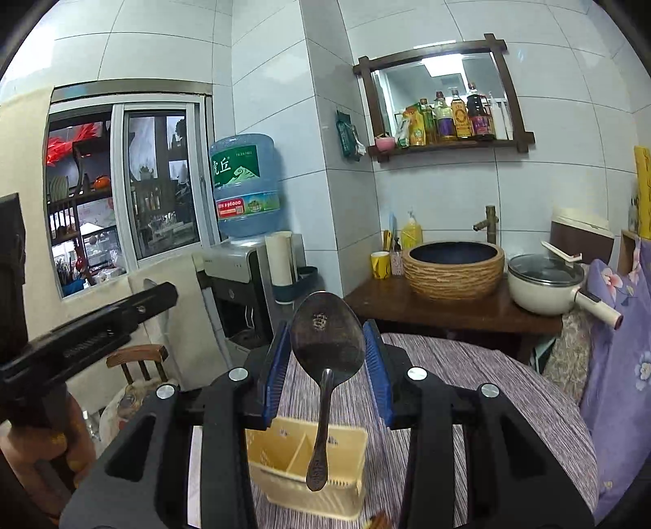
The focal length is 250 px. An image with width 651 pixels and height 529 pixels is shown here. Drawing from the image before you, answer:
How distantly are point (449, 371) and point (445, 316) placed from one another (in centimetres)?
25.5

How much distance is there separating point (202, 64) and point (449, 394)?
1431 mm

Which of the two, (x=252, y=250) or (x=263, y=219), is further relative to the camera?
(x=263, y=219)

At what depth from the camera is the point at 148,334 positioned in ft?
2.505

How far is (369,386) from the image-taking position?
18.13 inches

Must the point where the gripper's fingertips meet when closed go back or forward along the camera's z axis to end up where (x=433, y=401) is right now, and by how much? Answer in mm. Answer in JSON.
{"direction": "back", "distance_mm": 69}

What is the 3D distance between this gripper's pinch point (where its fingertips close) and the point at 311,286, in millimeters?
782

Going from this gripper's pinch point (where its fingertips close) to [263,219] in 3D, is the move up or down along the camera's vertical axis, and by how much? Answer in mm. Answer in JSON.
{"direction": "up", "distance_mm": 196}

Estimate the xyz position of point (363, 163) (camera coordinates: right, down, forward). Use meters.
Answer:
(0.167, -0.448, 1.063)

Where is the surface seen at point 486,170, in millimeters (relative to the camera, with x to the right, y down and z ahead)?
(676, -392, 851)

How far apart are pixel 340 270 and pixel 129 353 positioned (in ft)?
2.753

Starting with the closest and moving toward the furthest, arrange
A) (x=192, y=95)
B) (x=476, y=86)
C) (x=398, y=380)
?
(x=398, y=380), (x=476, y=86), (x=192, y=95)

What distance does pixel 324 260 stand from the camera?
38.07 inches

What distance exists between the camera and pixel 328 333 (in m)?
0.112

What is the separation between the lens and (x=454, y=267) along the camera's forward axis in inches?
26.09

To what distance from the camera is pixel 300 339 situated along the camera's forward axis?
112 mm

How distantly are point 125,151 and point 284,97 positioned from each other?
0.687 m

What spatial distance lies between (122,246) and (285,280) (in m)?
0.646

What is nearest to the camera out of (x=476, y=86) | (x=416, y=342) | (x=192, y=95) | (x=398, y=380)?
(x=398, y=380)

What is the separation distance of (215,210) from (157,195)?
285 millimetres

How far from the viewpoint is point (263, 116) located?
3.061 feet

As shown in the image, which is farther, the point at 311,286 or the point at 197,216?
the point at 197,216

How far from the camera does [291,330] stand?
0.114m

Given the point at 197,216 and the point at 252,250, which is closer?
the point at 252,250

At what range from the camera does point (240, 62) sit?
915mm

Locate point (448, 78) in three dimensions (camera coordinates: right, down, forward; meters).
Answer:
(0.545, -0.821, 0.790)

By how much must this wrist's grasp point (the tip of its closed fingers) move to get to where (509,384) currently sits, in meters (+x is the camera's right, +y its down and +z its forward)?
(0.363, 0.205, 0.224)
